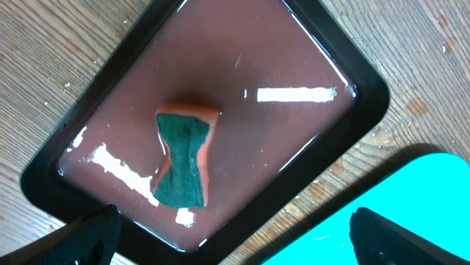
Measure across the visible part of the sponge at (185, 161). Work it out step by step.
Real size ≈ 9.4 cm
Opposite edges: (184, 207), (187, 105)
Size in the image = √((187 - 184)² + (207 - 105)²) = 102 px
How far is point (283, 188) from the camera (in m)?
0.23
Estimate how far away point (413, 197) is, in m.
0.27
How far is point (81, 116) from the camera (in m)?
0.20
